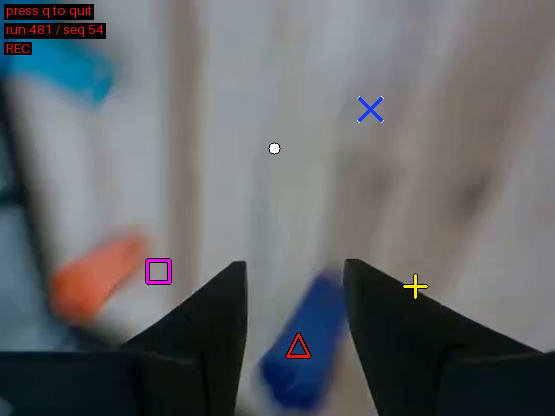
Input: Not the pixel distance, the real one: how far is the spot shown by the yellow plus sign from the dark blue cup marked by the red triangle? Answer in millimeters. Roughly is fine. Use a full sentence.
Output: The spot shown by the yellow plus sign and the dark blue cup marked by the red triangle are 90 mm apart.
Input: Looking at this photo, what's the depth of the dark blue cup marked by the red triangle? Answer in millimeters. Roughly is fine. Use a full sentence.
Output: The photo places the dark blue cup marked by the red triangle at a depth of 257 mm.
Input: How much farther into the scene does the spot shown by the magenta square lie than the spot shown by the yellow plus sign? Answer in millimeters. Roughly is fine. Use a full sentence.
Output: Along the depth axis, the spot shown by the magenta square lies beyond the spot shown by the yellow plus sign by 111 mm.
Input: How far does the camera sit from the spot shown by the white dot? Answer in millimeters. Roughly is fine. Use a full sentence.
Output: The spot shown by the white dot is at a depth of 230 mm.
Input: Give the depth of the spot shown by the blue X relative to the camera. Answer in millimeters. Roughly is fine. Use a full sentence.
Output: From the viewpoint of this photo, the spot shown by the blue X is 195 mm away.
